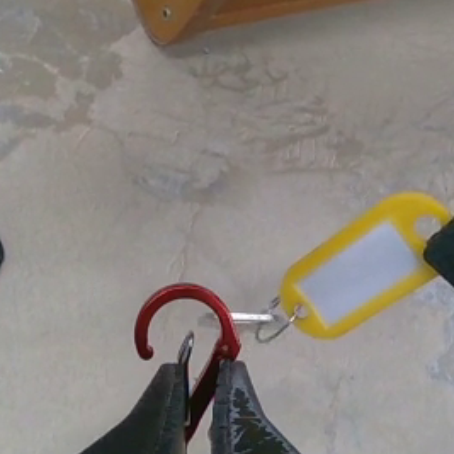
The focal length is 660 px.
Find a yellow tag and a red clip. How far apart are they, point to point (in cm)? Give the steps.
Yellow tag: at (371, 262), depth ≈ 15.7 cm
Red clip: at (227, 347), depth ≈ 14.6 cm
Offset in the image plane ≈ 3.9 cm
Depth offset = 15.7 - 14.6 = 1.1 cm
Distance = √(offset in the image plane² + depth offset²) = √(3.9² + 1.1²) = 4.1 cm
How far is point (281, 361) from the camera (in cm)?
29.2
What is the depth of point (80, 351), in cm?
25.3
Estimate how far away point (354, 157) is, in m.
0.337
